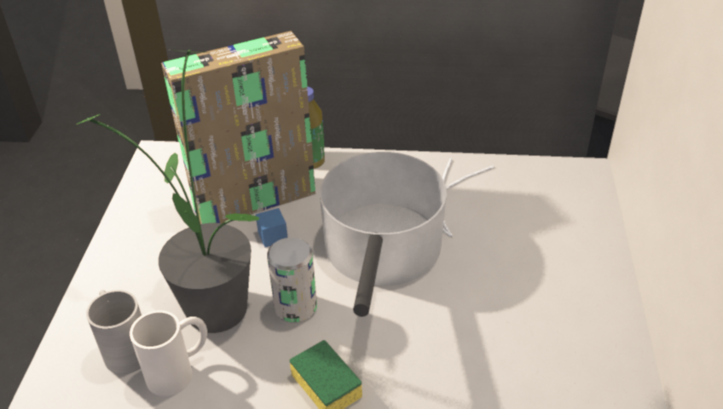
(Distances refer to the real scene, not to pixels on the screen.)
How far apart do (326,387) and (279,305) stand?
0.165 m

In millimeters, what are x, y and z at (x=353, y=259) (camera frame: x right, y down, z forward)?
(-13, 85, 1217)

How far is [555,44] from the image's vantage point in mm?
1603

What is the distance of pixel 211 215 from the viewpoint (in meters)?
1.333

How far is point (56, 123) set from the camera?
303.7 cm

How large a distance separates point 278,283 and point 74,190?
1836 mm

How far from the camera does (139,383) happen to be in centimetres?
111.3

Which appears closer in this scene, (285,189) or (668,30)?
(668,30)

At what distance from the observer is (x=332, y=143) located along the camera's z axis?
1824 mm

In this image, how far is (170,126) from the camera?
2.746 meters

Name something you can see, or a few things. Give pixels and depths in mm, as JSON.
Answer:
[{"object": "mug", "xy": [117, 336], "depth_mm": 1070}, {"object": "block", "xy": [271, 227], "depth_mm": 1287}]

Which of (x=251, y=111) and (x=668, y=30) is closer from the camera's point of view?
(x=668, y=30)

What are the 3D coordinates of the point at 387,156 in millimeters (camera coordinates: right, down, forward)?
(43, -80, 1313)

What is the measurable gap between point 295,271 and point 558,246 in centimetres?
45.9

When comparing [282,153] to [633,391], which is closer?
[633,391]

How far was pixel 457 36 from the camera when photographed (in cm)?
161.0

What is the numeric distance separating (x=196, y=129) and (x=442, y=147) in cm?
73.4

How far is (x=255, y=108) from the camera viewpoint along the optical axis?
124.0cm
